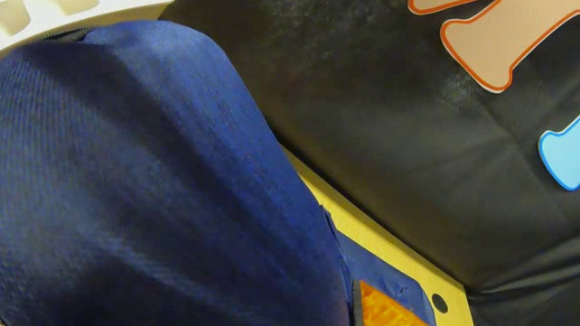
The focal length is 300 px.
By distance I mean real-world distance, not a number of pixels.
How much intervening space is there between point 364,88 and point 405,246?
36.8 centimetres

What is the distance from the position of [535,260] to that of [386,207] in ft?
1.343

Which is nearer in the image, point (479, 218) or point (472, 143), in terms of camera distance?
point (472, 143)

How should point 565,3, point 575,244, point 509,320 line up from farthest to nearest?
point 509,320
point 575,244
point 565,3

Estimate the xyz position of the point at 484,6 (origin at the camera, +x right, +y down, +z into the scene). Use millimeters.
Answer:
(247, -244, 269)

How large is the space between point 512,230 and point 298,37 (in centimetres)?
55.8

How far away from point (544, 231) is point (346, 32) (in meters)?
0.579

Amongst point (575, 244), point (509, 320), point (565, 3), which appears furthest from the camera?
point (509, 320)

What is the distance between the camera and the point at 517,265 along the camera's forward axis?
1.522 feet

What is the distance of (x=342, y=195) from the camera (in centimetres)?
52.9

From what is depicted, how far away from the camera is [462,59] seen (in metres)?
0.323

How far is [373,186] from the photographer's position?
0.471m

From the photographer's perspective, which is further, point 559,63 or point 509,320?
point 509,320

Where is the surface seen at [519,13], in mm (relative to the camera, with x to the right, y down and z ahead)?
(304, -244, 254)

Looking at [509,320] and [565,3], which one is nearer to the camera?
[565,3]

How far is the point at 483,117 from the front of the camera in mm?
356

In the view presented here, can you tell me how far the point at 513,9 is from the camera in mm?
254

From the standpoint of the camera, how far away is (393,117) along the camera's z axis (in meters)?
0.398

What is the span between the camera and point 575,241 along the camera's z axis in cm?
39.0

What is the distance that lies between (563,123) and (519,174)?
0.436 ft

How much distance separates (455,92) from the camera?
35.1 centimetres

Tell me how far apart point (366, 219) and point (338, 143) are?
18.7 centimetres

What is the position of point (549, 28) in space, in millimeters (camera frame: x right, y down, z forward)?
(363, -232, 248)
